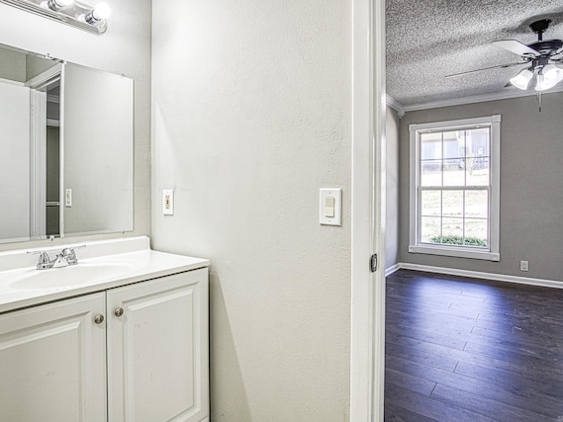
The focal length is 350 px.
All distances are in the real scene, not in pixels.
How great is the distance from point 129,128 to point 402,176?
174 inches

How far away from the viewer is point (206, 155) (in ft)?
5.22

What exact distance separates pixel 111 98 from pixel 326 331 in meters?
1.49

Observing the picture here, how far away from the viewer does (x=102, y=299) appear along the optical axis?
1166mm

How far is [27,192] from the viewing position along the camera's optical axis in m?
1.45

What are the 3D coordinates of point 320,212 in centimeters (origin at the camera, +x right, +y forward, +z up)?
(14, 124, -1)

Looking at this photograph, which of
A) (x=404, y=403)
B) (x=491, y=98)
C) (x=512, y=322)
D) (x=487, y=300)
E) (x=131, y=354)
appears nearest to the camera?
(x=131, y=354)

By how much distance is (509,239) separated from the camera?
462 cm

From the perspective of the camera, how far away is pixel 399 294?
408 cm

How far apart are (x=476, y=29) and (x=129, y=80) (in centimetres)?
269

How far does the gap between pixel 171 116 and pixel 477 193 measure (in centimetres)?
454

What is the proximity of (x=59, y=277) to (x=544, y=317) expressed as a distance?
399 centimetres

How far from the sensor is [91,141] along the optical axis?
165cm

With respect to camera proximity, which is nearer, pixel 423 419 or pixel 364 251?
pixel 364 251

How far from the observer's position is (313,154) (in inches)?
49.4

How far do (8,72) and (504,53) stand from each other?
3.88 m

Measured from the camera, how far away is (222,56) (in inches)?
60.2

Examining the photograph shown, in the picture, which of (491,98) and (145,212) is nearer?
(145,212)

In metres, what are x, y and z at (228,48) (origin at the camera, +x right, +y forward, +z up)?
(-0.23, 1.50, 0.71)

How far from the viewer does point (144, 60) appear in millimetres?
1825

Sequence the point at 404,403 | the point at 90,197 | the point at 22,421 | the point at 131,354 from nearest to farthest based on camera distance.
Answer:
the point at 22,421 < the point at 131,354 < the point at 90,197 < the point at 404,403

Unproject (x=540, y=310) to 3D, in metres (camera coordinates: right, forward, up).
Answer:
(2.60, 3.54, -1.00)

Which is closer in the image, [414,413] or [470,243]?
[414,413]
